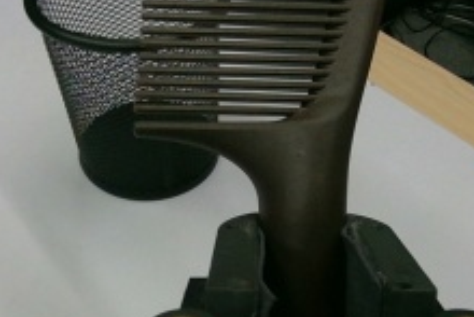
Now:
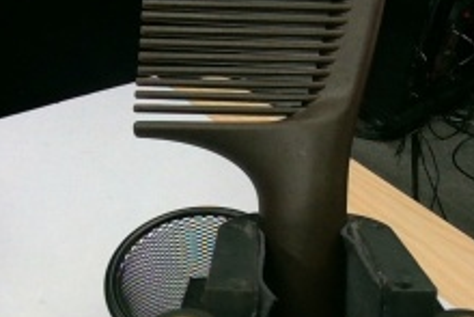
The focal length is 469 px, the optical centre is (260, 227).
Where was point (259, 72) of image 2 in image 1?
moved
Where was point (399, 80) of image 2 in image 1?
out of view
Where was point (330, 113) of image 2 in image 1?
moved
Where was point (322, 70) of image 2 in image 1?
moved
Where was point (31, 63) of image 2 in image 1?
out of view
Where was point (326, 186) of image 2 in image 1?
on the gripper
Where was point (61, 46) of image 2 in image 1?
out of view
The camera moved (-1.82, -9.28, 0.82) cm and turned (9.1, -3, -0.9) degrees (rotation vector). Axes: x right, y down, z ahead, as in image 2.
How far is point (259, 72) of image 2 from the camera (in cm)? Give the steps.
Same point in image 1: it moved, so can't triangulate
Estimated depth ≈ 7.8 cm
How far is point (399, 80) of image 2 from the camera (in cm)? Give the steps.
Same point in image 1: out of view, so can't triangulate
Estimated depth ≈ 152.2 cm
